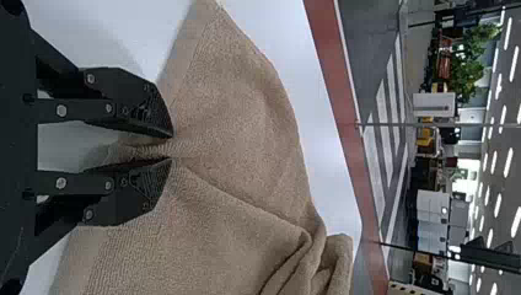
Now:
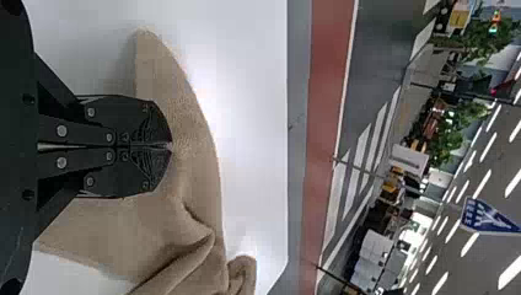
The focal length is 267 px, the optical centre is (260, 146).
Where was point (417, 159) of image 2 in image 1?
[442, 101]
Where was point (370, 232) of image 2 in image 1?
[421, 192]
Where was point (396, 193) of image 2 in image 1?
[433, 144]
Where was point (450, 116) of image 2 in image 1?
[460, 49]
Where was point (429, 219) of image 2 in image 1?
[476, 161]
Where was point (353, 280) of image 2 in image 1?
[421, 247]
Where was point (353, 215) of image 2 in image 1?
[397, 181]
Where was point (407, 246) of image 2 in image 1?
[463, 196]
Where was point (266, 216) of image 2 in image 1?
[321, 156]
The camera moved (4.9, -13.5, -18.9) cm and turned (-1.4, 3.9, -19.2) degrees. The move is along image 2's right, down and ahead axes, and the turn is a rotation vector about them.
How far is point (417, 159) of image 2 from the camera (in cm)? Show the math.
Same point in image 1: (442, 101)
Lens distortion: small
Corrected for the turn = (442, 101) rotated by (1.4, -3.9, 19.2) degrees = (422, 153)
Shift in y = 153 − 159 = -6 px, too small to triangulate
Depth ≈ 711.5 cm
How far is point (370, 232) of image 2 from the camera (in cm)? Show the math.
Same point in image 1: (421, 192)
Lens distortion: small
Corrected for the turn = (421, 192) rotated by (1.4, -3.9, 19.2) degrees = (375, 229)
Shift in x = 375 − 370 = 5 px, too small to triangulate
Depth ≈ 792.5 cm
